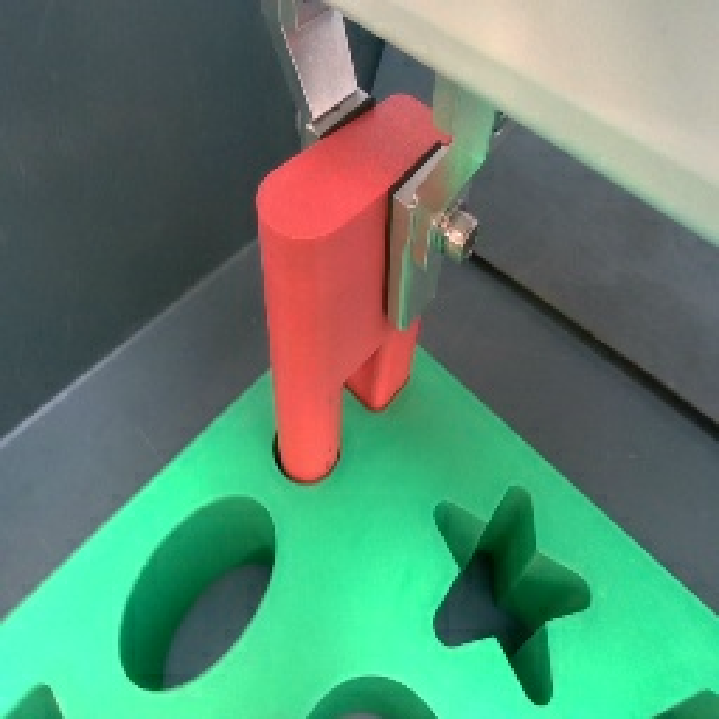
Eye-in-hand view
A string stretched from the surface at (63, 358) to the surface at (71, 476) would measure 5.1 cm.
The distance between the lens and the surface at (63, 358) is 23.3 cm.
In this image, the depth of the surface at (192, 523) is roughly 16.0 cm.
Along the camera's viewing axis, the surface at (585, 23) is 6.3 cm out.
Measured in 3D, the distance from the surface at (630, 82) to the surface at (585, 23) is 0.9 cm.
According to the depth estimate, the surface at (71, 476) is 21.4 cm from the camera.
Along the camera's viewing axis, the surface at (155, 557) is 15.1 cm out.
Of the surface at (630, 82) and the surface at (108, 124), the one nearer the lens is the surface at (630, 82).
